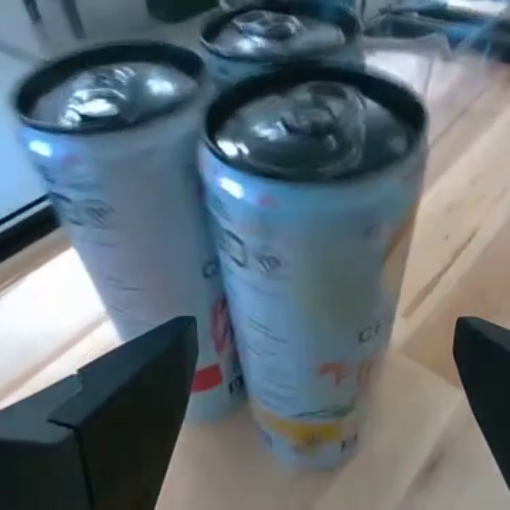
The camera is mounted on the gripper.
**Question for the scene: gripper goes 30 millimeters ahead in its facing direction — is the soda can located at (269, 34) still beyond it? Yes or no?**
yes

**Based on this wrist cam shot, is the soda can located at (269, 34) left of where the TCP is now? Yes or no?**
yes

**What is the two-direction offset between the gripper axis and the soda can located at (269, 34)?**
17 millimeters left, 73 millimeters up

